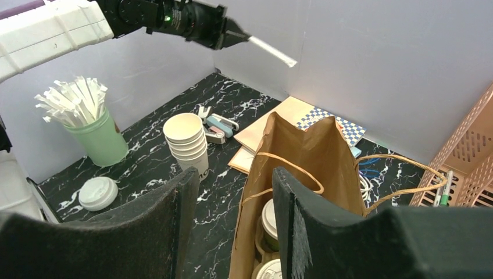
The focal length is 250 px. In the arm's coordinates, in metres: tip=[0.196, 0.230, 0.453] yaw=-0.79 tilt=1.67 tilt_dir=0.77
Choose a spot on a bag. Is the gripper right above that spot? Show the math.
Bag: pixel (314, 148)
Where the gripper would land: below the picture
Gap right in the picture ≈ 0.105 m
Gap up in the picture ≈ 0.179 m
Picture right, in the arm's axes = (cos(yaw), sin(yaw)) = (cos(-0.79), sin(-0.79)) = (0.704, -0.710)
Picture up, in the arm's axes = (-sin(yaw), cos(yaw)) = (0.710, 0.704)
Move = gap right × picture right + gap up × picture up = 0.105 × (0.704, -0.710) + 0.179 × (0.710, 0.704) = (0.201, 0.051) m
Target = tip + move = (0.196, 0.230) + (0.201, 0.051) = (0.397, 0.281) m
Length of the move = √(0.201² + 0.051²) = 0.207 m
Lined up (within 0.02 m)? 0.207 ≥ 0.02, so no
